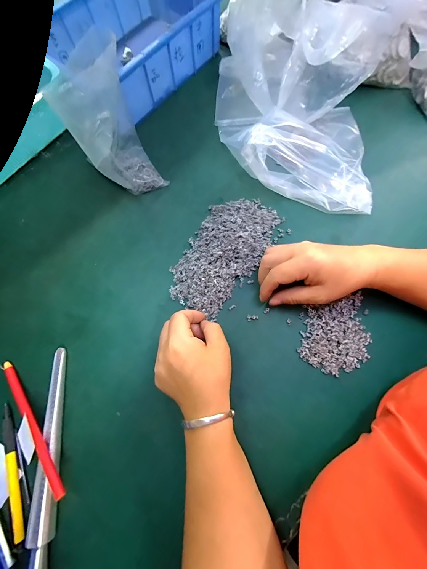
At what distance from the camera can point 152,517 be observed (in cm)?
25.4

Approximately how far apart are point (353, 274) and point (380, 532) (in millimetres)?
196

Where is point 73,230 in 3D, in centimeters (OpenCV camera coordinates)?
(-20.5, -7.8, 35.3)

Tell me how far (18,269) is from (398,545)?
45.7cm

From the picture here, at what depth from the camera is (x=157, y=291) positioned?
32.4 centimetres

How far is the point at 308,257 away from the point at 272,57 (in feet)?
1.36

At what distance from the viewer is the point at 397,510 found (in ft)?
0.49

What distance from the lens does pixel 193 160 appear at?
0.39 metres

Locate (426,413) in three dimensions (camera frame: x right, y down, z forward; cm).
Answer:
(16.9, 10.3, 19.2)

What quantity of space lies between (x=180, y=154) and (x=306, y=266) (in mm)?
284

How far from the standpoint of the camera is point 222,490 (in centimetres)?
20.5

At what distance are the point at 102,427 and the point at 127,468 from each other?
0.05 m

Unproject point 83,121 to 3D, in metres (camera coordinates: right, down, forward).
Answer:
(-0.155, -0.194, 0.287)

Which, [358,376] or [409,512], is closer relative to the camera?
[409,512]

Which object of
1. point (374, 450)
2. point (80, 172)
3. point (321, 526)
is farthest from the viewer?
point (80, 172)

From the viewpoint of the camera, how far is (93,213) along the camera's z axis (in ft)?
1.19

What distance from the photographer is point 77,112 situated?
0.28 m

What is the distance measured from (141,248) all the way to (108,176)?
4.12 inches

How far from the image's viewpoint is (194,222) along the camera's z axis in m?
0.36

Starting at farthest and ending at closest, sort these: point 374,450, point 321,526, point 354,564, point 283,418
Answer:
point 283,418, point 374,450, point 321,526, point 354,564

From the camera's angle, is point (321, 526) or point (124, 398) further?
point (124, 398)

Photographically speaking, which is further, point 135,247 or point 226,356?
point 135,247

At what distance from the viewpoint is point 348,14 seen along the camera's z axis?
0.33 m
